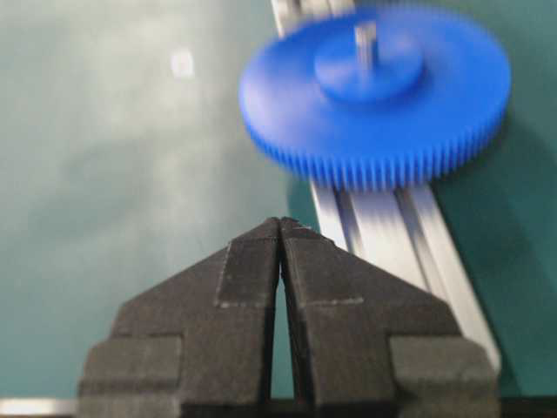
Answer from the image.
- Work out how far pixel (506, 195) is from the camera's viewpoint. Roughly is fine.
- It's about 32 cm away.
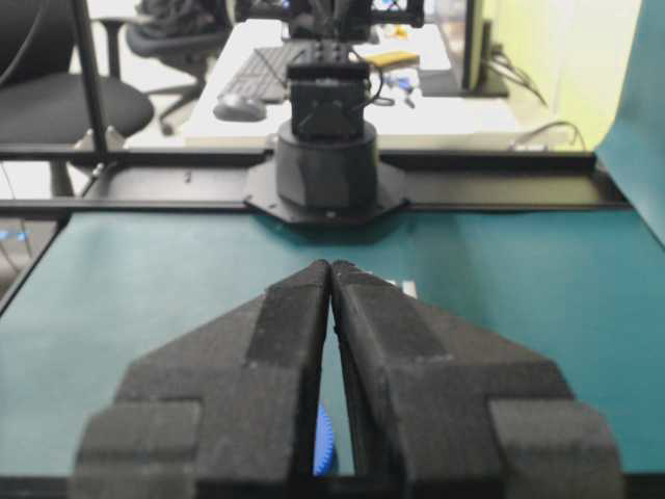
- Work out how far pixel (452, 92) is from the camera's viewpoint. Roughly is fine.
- It's about 130 cm away.
